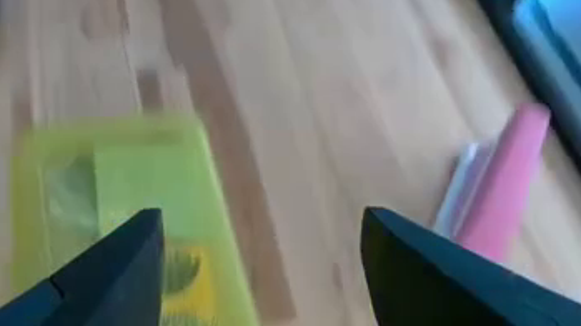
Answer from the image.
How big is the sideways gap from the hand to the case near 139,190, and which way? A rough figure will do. Left by 7 cm
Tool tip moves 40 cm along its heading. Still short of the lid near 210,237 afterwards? No
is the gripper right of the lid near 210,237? Yes
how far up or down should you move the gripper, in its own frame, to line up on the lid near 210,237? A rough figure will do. Down by 15 cm
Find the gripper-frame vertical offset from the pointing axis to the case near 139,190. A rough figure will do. Down by 12 cm
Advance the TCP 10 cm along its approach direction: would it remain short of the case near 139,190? Yes
